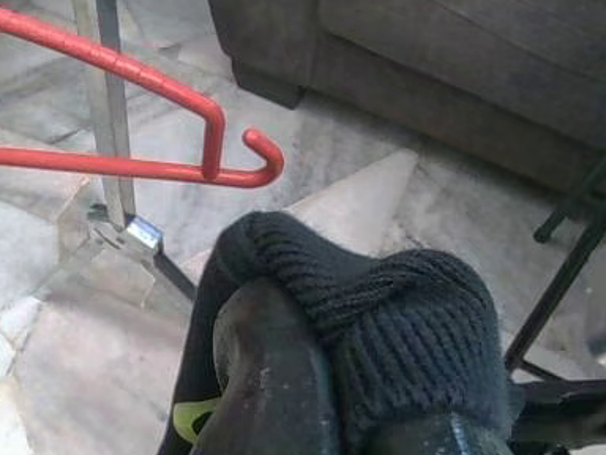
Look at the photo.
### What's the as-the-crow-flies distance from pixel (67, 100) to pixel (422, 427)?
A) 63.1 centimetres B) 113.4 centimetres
B

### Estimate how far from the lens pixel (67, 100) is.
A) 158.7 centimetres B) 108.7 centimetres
B

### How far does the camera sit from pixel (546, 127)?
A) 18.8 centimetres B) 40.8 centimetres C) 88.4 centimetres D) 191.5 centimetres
C

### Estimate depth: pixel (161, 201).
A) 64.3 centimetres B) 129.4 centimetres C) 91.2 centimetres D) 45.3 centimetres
C

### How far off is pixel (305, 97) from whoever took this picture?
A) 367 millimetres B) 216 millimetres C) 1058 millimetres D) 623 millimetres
C

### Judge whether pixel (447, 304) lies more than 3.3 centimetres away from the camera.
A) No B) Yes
B

